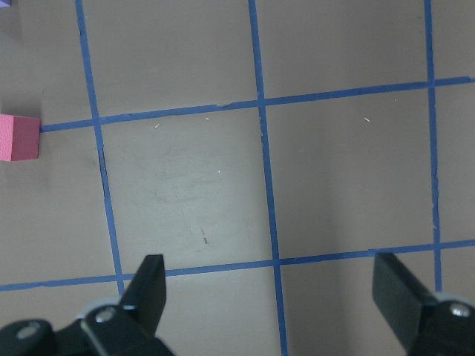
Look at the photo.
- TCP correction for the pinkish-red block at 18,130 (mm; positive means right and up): (-318, 37)
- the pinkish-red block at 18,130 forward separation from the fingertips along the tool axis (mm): 308
